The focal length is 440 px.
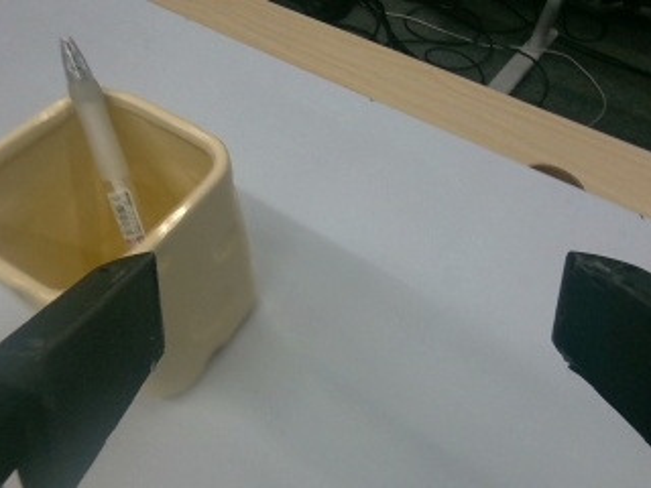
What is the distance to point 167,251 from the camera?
144 mm

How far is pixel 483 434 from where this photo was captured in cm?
21.0

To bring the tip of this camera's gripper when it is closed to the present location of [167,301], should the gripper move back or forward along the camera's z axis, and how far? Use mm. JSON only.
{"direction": "forward", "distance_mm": 44}

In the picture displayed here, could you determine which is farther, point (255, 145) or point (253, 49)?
point (253, 49)

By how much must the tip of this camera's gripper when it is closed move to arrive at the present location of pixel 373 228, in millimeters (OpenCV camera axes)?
(23, -16, 167)

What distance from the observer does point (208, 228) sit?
0.529 ft

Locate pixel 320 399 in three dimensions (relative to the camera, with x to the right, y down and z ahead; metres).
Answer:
(-0.003, 0.076, 0.217)

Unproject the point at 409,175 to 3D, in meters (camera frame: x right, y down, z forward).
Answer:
(0.058, -0.047, 0.305)

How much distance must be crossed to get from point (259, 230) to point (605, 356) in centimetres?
22.0

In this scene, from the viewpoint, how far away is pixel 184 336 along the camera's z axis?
0.182 metres

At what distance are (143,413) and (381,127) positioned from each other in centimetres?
24.5

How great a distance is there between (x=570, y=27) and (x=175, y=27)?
1.783 meters

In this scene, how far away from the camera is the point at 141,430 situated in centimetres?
20.7

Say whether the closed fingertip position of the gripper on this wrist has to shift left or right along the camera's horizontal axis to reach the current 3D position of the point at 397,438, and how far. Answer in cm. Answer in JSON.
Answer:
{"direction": "right", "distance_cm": 2.7}

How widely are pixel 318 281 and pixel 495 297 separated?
10.1 cm

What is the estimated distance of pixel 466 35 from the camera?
1644 mm

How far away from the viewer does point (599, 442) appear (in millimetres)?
210

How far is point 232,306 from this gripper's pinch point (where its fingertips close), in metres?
0.115

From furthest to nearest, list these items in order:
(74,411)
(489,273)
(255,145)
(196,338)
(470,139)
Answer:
(470,139) → (255,145) → (489,273) → (196,338) → (74,411)

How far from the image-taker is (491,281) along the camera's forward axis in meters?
0.258

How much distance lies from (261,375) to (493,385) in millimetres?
117

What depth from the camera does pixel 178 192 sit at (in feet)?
0.675

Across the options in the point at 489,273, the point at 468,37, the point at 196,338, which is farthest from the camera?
the point at 468,37

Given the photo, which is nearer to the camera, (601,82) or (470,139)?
(470,139)

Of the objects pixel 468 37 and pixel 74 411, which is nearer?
pixel 74 411

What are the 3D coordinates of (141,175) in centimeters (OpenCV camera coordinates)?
(-8.9, -3.3, 21.2)

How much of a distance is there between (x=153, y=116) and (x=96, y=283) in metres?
0.114
